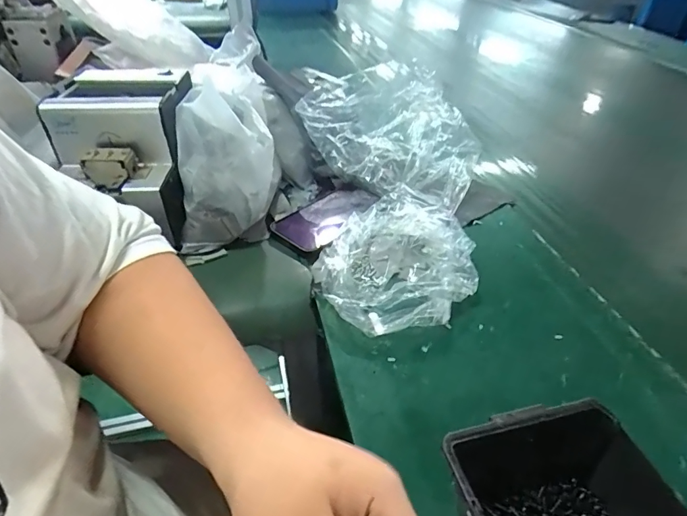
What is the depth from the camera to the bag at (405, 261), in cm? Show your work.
Edges: (446, 210), (344, 320)
Actual span across the line of sight: about 15.4 cm
Span in the image = sqrt((446 - 344)^2 + (320 - 210)^2) = 150 px
Focal length: about 440 px
Distance = focal length * actual span / span in the image = 440 * 15.4 / 150 = 45.2 cm
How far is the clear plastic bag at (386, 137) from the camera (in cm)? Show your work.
Edges: (308, 136), (474, 136)
Actual span across the line of sight: about 23.2 cm
Span in the image = 474 - 308 = 166 px
Distance = focal length * actual span / span in the image = 440 * 23.2 / 166 = 61.5 cm
